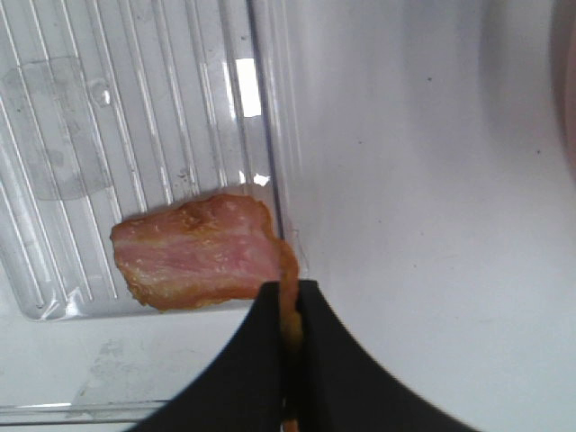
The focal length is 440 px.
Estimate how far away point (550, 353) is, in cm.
18.7
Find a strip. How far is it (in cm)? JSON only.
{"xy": [193, 253], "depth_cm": 17.3}
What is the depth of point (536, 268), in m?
0.175
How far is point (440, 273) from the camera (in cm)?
17.8
